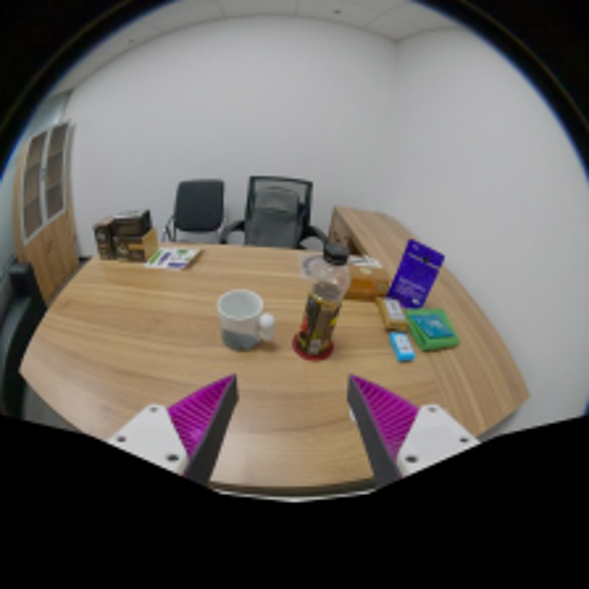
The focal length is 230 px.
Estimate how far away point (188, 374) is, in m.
0.39
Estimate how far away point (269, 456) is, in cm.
29.1
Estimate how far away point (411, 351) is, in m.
0.48
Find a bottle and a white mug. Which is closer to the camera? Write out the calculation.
Bottle: pixel (329, 277), depth ≈ 36.4 cm
White mug: pixel (243, 324), depth ≈ 40.8 cm
Compare the depths: 36.4 < 40.8
Answer: bottle
